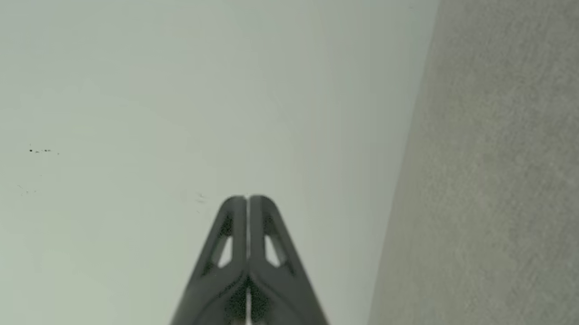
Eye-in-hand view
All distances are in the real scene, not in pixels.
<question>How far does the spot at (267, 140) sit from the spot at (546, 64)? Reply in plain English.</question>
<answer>It comes to 400 mm.</answer>
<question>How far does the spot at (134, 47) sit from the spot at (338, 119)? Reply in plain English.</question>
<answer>It comes to 267 mm.</answer>
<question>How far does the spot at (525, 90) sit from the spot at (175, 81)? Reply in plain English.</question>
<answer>It comes to 406 mm.</answer>
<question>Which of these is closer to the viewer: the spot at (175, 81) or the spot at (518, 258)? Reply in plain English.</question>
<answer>The spot at (518, 258) is nearer.</answer>
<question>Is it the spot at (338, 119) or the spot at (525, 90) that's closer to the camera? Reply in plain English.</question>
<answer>The spot at (525, 90), it seems.</answer>
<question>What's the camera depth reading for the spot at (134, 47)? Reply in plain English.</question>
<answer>Looks like 514 mm.</answer>
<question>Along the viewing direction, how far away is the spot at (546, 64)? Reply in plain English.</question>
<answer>The camera is 209 mm from the spot at (546, 64).</answer>
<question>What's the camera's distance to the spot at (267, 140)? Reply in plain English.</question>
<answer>The spot at (267, 140) sits about 582 mm away.</answer>
